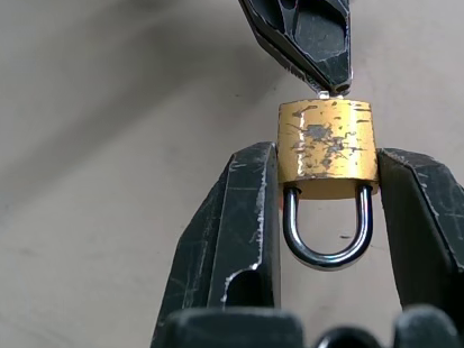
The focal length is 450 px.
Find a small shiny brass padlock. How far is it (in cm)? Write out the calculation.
Pixel: (327, 146)
Opposite edges: (327, 99), (327, 268)
Size in the image = 268 - 99 = 169 px
Real size ≈ 3.8 cm
Distance = focal length × real size / size in the image = 450 × 3.8 / 169 = 10.1 cm
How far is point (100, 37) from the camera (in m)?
0.18
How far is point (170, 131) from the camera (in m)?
0.17
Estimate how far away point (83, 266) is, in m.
0.13
